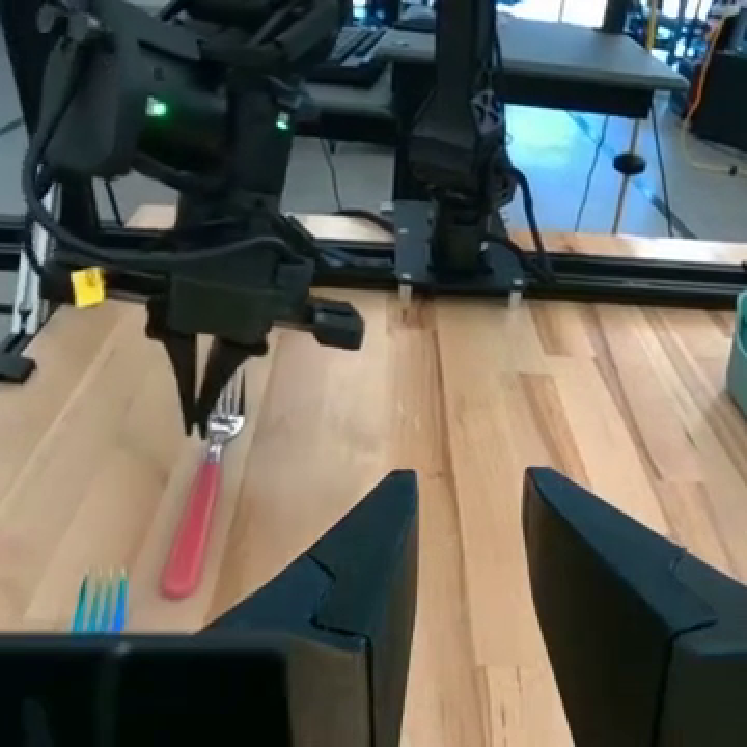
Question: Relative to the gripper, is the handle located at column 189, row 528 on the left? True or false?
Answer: true

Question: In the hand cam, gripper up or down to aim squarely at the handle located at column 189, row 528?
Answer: down

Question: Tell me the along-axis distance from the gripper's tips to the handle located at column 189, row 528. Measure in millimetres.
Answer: 239

